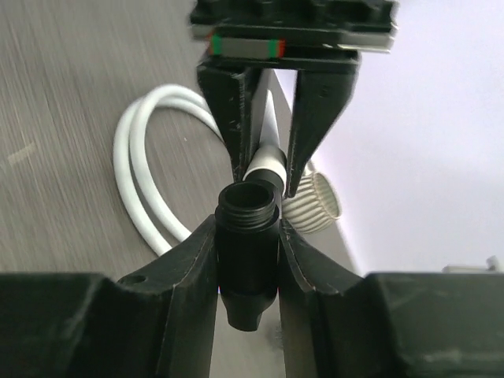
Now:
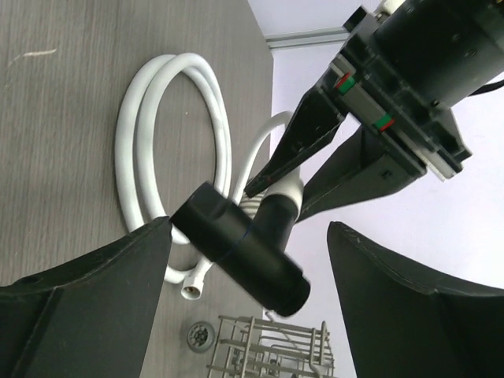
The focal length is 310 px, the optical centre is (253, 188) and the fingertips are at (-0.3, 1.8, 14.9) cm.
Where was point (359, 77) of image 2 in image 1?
[219, 29]
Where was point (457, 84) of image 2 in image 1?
out of view
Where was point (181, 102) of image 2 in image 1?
[175, 132]
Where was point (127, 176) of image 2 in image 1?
[140, 216]
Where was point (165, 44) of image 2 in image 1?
[136, 90]
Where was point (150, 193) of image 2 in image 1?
[169, 222]
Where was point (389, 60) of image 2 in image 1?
out of view
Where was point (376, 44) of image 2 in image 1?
out of view
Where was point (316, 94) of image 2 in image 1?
[203, 74]
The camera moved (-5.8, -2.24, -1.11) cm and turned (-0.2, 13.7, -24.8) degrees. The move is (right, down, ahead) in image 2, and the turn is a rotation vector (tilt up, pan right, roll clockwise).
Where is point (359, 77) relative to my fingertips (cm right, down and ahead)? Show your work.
In image 1: (219, 29)
Lens distortion: small
With the camera's turn undone = (219, 29) rotated by (0.2, -13.7, 24.8) degrees = (217, 7)
Disparity in x = 217 - 359 = -142 px
Pixels from centre = 217 - 253 = -36 px
Depth = (focal length · move right - pixels from centre · move ahead) / disparity = (310 · (-5.8) - (-36) · (-1.11)) / (-142) = (-1798 - 39.96) / (-142) = -1837.96 / (-142) = 12.9 cm
Right of the camera = (x - centre x) · depth / focal length = (359 - 253) · 12.9 / 310 = 4.4 cm
Down from the camera = (y - centre y) · depth / focal length = (77 - 188) · 12.9 / 310 = -4.6 cm
Offset = (right, down, depth) - fingertips = (4.4, -4.6, 12.9) - (-0.3, 1.8, 14.9) = (4.7, -6.4, -2.0) cm
Is that point where the fingertips would close? no
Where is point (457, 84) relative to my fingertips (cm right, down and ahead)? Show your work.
In image 1: out of view, so can't triangulate
Depth by eye ≈ 13.8 cm
Right of the camera ≈ 9.3 cm
Down from the camera ≈ -4.7 cm
Offset = (right, down, depth) - fingertips = (9.3, -4.7, 13.8) - (-0.3, 1.8, 14.9) = (9.6, -6.5, -1.1) cm
Is that point where the fingertips would close? no
